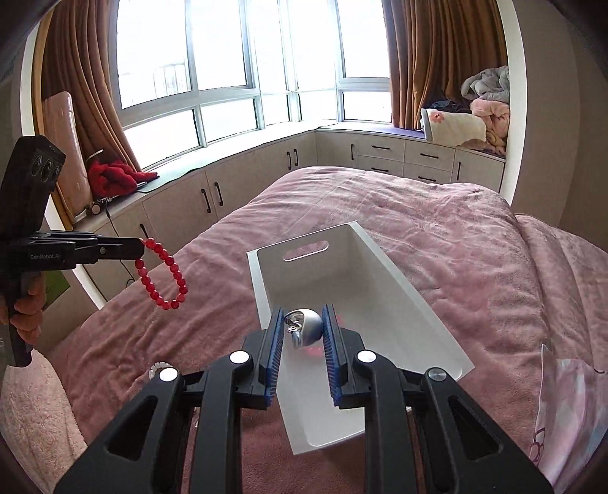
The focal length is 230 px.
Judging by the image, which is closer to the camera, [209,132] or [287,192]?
[287,192]

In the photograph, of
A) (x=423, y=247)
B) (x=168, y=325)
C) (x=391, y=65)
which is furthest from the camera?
(x=391, y=65)

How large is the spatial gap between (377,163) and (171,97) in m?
1.572

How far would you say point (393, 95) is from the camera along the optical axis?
1553 millimetres

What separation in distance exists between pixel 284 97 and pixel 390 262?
8.308ft

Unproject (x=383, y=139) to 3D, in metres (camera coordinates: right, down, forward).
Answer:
(0.560, -0.795, 1.438)

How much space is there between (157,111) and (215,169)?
0.755 metres

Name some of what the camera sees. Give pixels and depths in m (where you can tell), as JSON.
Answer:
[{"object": "curved window", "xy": [228, 75]}, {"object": "silver ring", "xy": [303, 327]}, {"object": "white bin", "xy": [353, 281], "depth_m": 0.405}, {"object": "red bead bracelet", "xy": [162, 274]}]

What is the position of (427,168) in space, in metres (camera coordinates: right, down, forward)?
(0.852, -0.576, 1.372)

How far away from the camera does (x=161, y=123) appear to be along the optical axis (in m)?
1.229

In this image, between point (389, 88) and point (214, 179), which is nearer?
point (214, 179)

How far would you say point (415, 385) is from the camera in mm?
64

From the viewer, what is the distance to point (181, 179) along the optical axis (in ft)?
2.964

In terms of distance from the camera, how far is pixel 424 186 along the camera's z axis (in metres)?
0.652

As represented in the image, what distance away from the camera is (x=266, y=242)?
0.522 metres

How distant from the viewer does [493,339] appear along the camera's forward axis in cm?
22.8

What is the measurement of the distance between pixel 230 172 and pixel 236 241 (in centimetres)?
75.1

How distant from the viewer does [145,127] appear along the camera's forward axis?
1.139 metres
